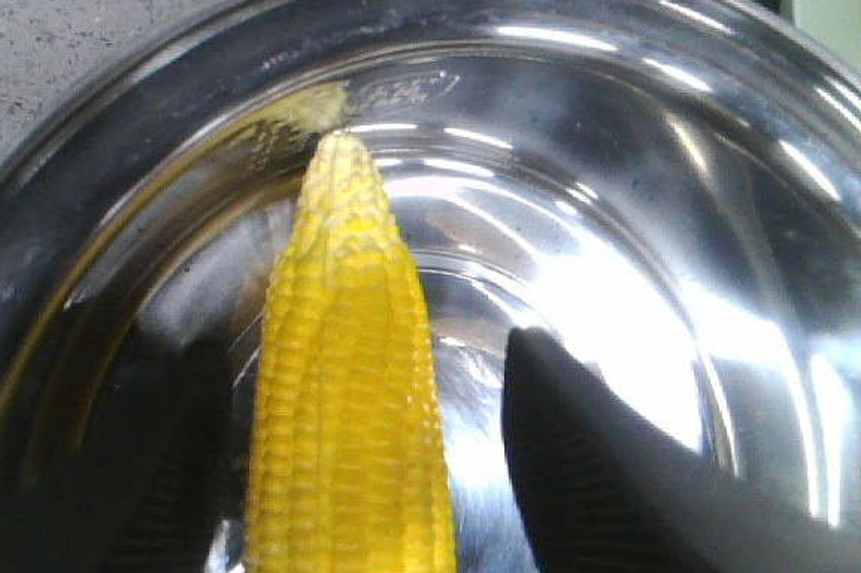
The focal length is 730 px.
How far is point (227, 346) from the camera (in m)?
0.192
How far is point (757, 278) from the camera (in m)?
0.187
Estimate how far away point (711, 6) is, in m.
0.146
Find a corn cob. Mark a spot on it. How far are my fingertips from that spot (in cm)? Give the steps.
Where the fingertips would meet: at (368, 381), depth ≈ 12.0 cm
Corn cob: at (348, 490), depth ≈ 15.2 cm
Ahead = object depth - fingertip depth = 15.2 - 12.0 = 3.2 cm
Right of the fingertips ≈ -0.4 cm
Down from the fingertips ≈ 3.0 cm
Distance = √(ahead² + right² + down²) = √(3.2² + (-0.4)² + 3.0²) = 4.4 cm
